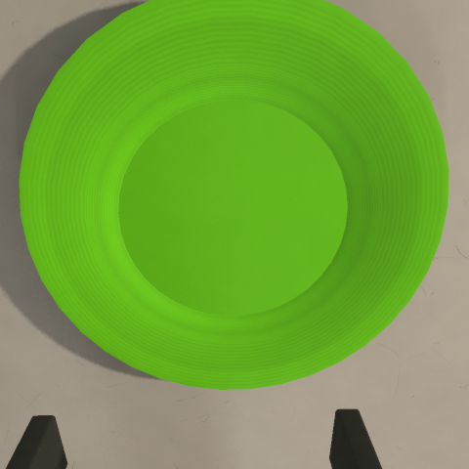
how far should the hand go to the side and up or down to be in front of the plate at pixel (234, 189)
Shift it 1.6 centimetres to the right and 6.0 centimetres up.

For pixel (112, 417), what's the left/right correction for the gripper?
It comes to 6.2 centimetres to the left.

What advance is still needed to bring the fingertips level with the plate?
9.2 centimetres ahead.

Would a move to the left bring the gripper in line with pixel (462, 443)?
no

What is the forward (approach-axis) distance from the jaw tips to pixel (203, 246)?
Close to 9.1 centimetres.

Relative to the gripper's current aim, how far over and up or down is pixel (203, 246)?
Approximately 0.0 centimetres to the right and 2.9 centimetres up.

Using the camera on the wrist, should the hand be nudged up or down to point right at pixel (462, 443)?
Nudge it down.

